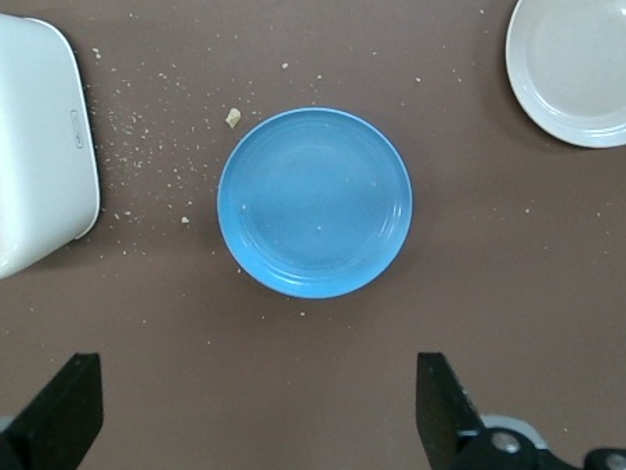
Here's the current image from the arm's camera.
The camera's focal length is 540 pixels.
width across the blue plate at (315,202)	20 cm.
camera-nearest of the white toaster and the blue plate at (315,202)	The white toaster.
estimated 3D distance, the white toaster at (29,141) to the blue plate at (315,202)	28 cm.
the beige plate at (605,43) distance from lens	53 cm.
